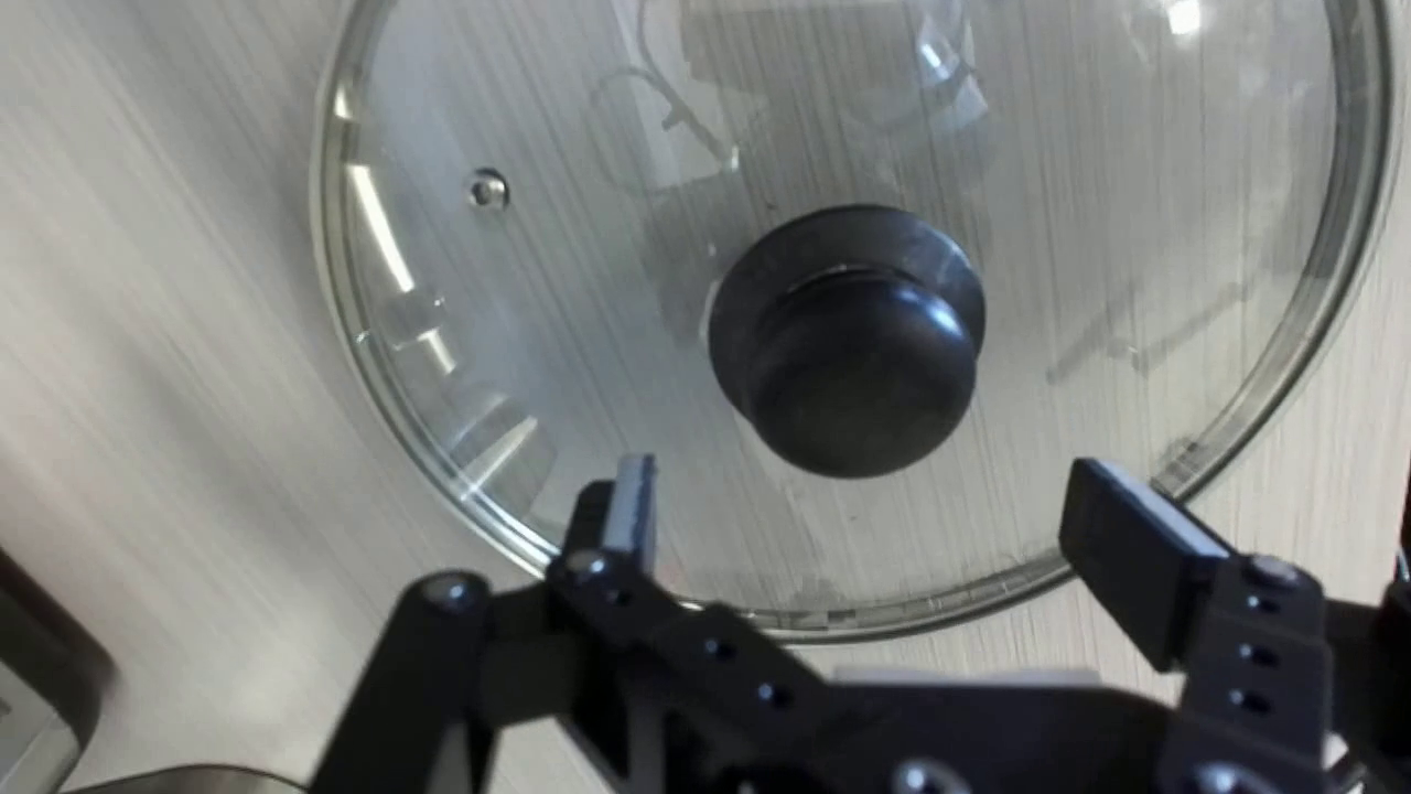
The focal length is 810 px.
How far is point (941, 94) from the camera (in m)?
0.176
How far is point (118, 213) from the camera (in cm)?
19.9
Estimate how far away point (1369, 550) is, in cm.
24.6
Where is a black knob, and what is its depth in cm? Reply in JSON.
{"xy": [850, 299], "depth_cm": 16.1}
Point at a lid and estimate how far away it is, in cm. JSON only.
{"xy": [869, 251], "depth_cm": 17.1}
